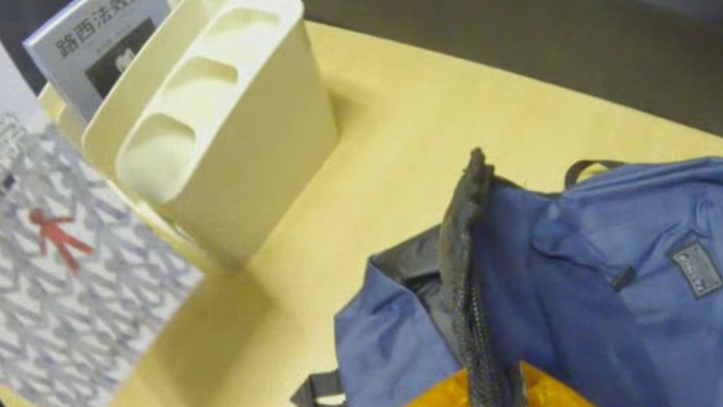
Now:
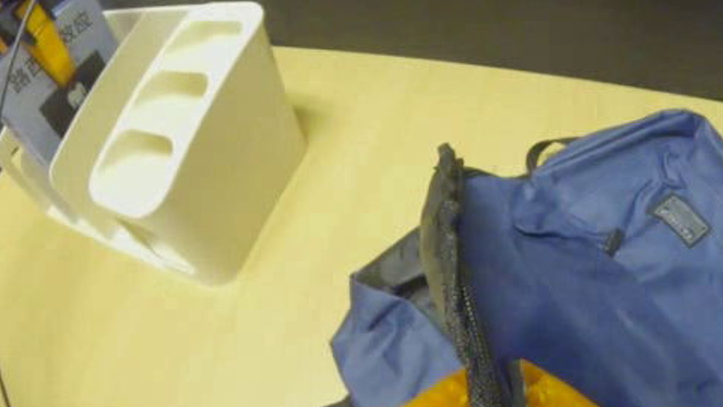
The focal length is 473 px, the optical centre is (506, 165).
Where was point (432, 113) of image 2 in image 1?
[471, 117]
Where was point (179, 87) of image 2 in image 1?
[214, 73]
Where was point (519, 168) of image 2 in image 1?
[553, 184]
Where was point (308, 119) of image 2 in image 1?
[344, 109]
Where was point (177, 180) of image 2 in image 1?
[200, 168]
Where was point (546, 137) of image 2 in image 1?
[588, 157]
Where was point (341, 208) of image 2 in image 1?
[361, 207]
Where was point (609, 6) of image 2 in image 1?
[670, 39]
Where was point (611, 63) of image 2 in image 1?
[663, 96]
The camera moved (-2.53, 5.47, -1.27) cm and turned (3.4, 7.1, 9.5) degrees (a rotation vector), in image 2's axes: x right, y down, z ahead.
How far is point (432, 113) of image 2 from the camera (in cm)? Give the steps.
Same point in image 1: (471, 117)
Lens distortion: too large to triangulate
Estimated depth ≈ 53.2 cm
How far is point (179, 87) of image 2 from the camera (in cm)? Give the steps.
Same point in image 1: (214, 73)
Lens distortion: too large to triangulate
Estimated depth ≈ 34.8 cm
